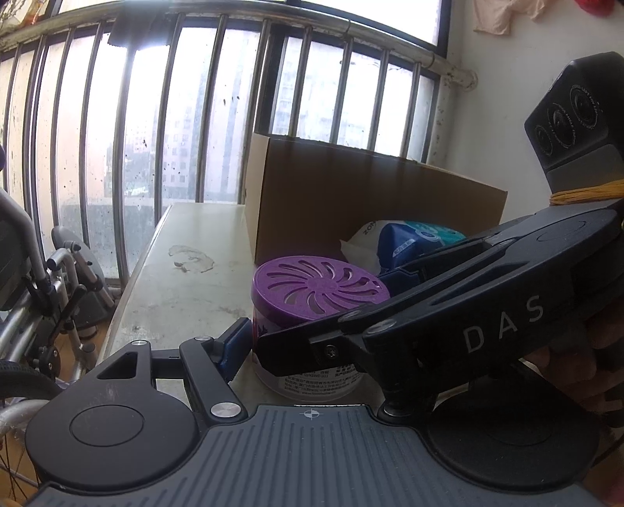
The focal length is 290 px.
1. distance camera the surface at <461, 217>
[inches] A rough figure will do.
11 inches
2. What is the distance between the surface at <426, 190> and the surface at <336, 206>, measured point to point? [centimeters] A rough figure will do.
9 centimeters
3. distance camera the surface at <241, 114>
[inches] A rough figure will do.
28 inches
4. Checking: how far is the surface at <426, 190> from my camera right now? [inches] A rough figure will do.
10 inches
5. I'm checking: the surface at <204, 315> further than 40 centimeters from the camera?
No
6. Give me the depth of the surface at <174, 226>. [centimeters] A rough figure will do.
31 centimeters
